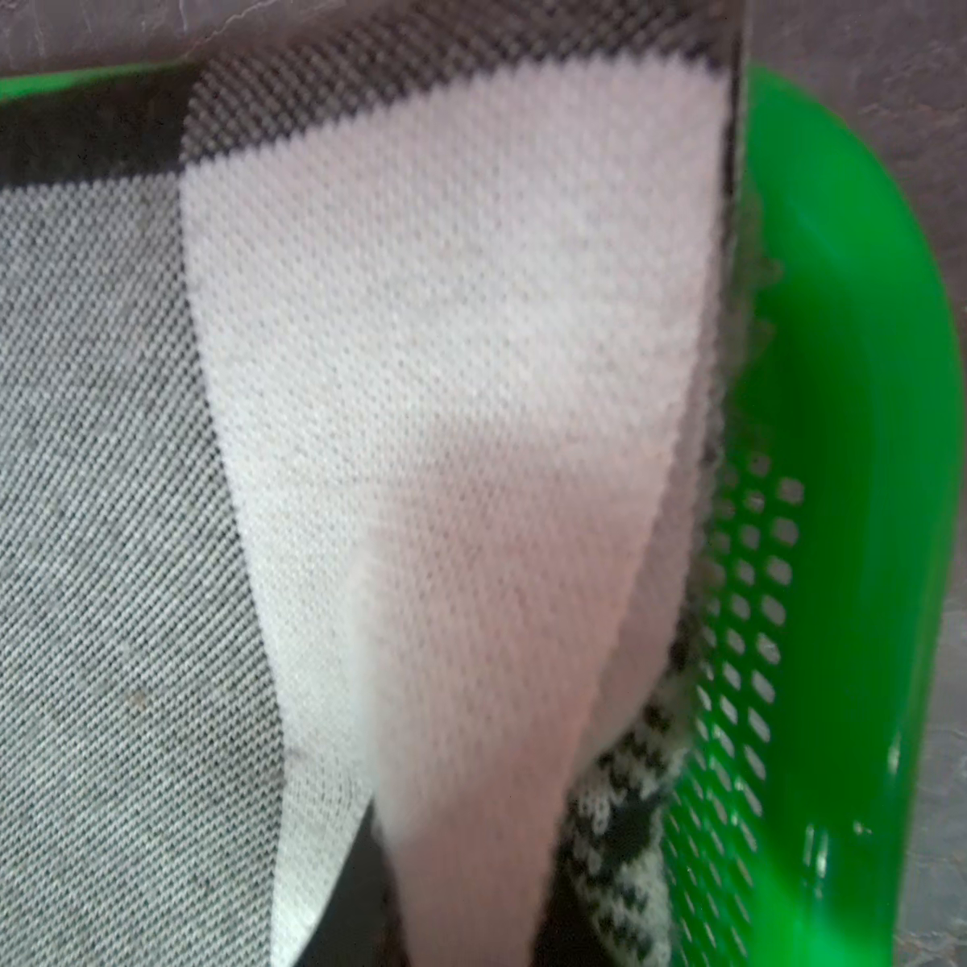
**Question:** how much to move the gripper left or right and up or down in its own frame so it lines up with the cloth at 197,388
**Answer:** left 1.4 inches, up 2.5 inches

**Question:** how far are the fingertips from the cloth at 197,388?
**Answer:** 2.9 inches

